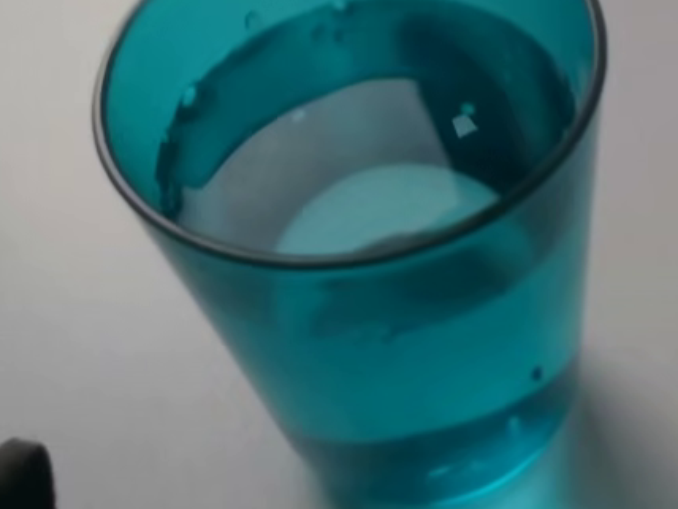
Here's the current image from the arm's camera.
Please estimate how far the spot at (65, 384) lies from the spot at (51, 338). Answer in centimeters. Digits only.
1.3
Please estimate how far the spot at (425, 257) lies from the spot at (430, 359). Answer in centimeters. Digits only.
2.6
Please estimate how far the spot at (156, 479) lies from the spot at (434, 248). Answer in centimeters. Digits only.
11.9
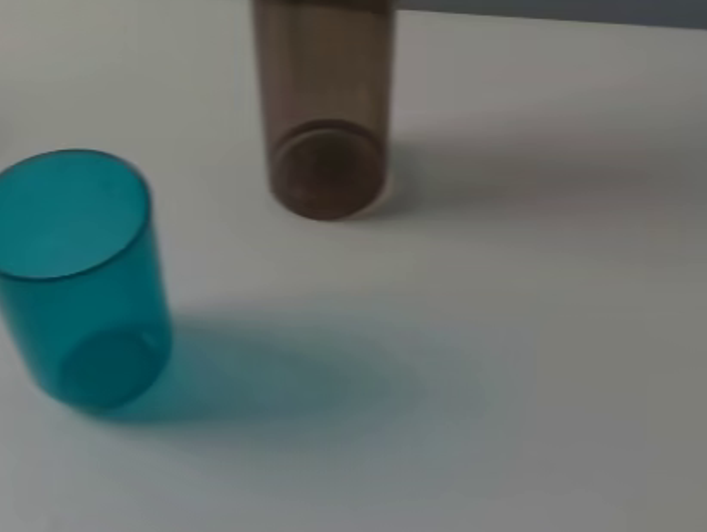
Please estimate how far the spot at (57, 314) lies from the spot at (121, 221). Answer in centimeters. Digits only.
5.6
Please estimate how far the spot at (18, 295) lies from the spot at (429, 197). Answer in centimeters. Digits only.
21.5
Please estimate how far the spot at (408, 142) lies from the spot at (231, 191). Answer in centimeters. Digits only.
9.5
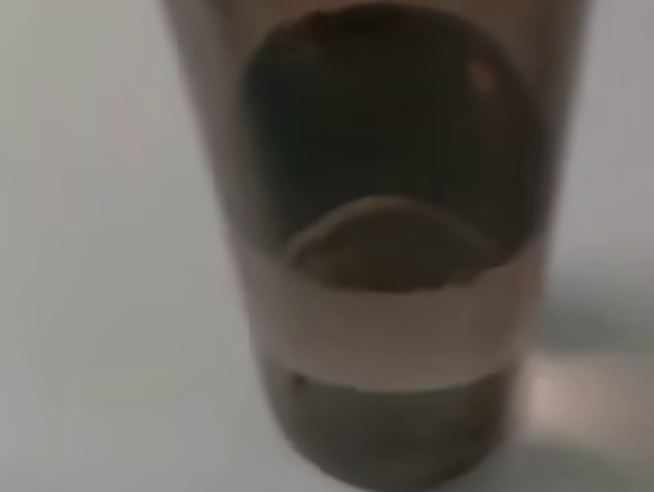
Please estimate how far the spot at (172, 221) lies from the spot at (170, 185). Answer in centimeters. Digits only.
1.1
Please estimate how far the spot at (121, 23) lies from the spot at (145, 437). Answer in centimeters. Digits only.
12.6
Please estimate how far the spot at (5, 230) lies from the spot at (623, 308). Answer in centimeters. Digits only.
15.7
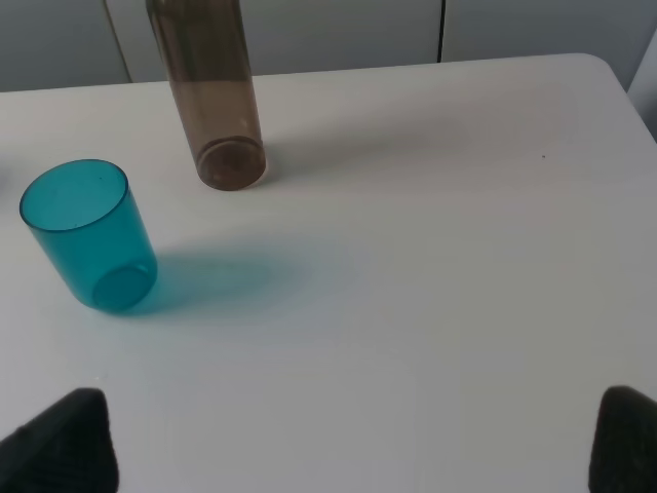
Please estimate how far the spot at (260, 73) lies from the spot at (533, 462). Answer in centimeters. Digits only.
56.7
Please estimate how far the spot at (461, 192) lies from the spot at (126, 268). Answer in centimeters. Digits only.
27.1
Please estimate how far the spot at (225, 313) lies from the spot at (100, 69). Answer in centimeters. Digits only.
48.4
